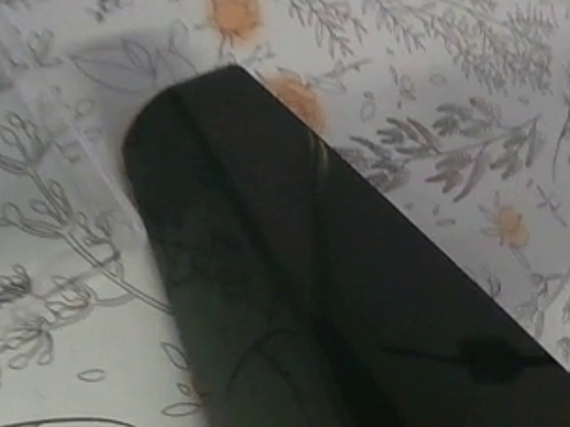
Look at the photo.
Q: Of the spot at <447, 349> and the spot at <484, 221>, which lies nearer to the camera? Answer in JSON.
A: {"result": "spot at <447, 349>"}
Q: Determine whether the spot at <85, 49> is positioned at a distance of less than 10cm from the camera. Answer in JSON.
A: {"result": false}
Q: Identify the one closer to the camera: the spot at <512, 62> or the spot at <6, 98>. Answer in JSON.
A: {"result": "spot at <6, 98>"}
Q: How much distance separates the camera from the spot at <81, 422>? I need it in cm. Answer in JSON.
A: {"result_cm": 22}
